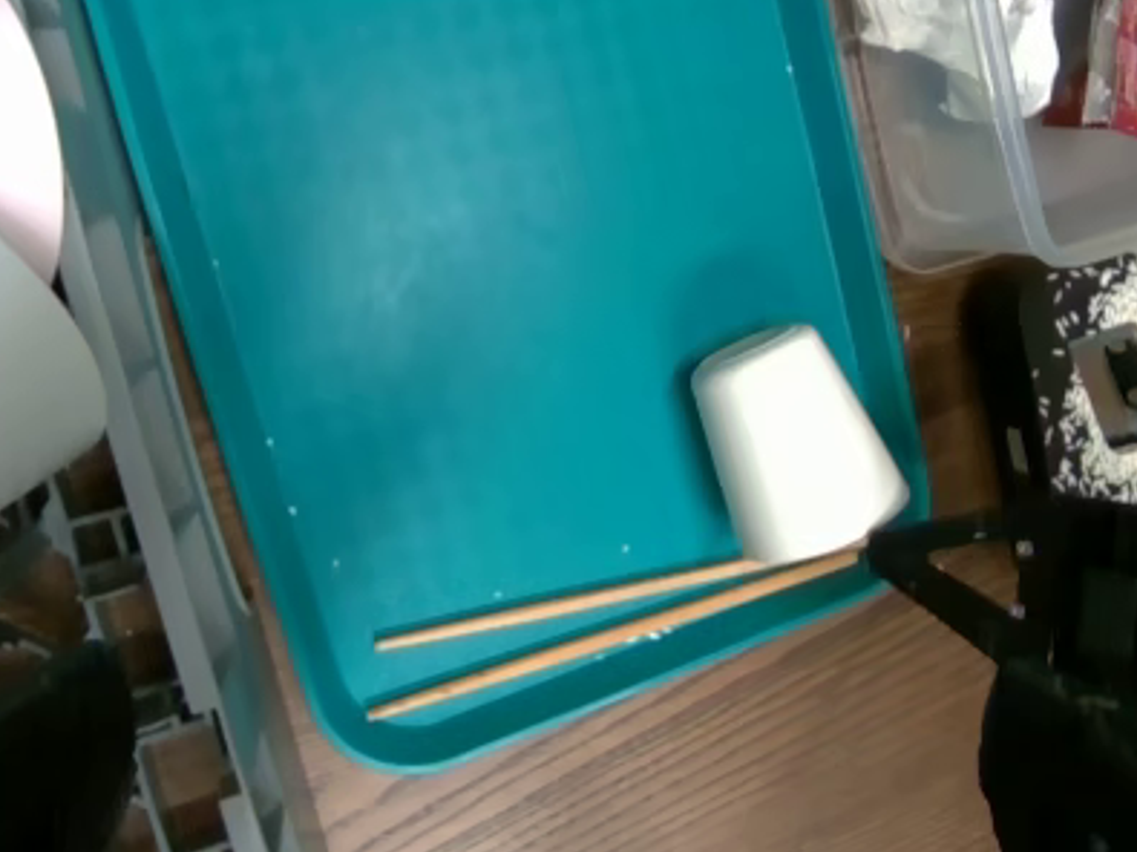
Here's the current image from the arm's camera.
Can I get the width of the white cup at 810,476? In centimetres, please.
About 6.6 cm, judging by the image.
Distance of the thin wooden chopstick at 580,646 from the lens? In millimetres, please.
Roughly 422 mm from the viewpoint.
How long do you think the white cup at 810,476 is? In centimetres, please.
Maybe 9.5 cm.
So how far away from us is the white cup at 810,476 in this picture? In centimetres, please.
38.4 cm.
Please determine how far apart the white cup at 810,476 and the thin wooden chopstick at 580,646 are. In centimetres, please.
Around 13.0 cm, point to point.
